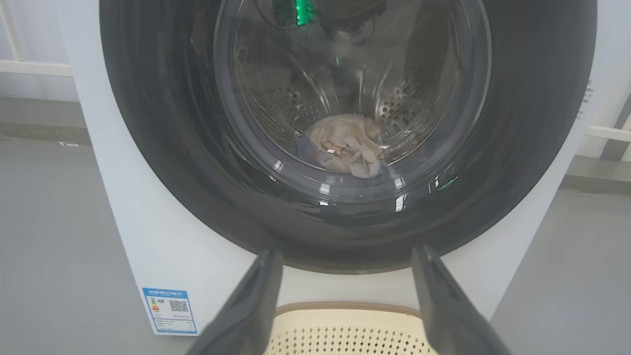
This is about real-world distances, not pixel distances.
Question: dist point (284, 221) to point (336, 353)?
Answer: 27.4 cm

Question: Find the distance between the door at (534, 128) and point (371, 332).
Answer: 39.4 cm

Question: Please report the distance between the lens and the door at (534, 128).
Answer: 35.7 cm

